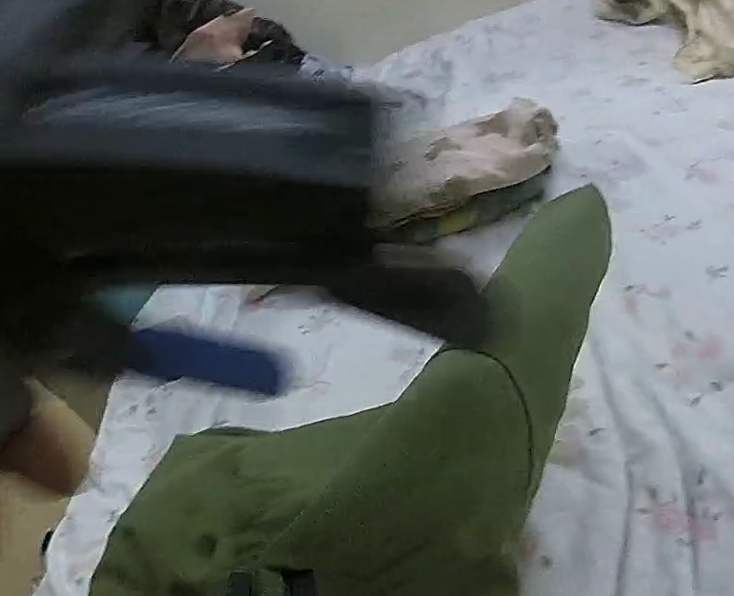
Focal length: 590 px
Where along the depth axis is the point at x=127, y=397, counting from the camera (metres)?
0.574 m
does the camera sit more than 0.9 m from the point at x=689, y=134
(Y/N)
N
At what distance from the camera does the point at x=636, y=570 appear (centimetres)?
24.0 cm
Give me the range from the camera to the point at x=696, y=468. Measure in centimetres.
27.0 cm
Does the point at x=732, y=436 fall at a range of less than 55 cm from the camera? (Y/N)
Y
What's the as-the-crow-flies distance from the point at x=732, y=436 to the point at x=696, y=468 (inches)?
1.2 in
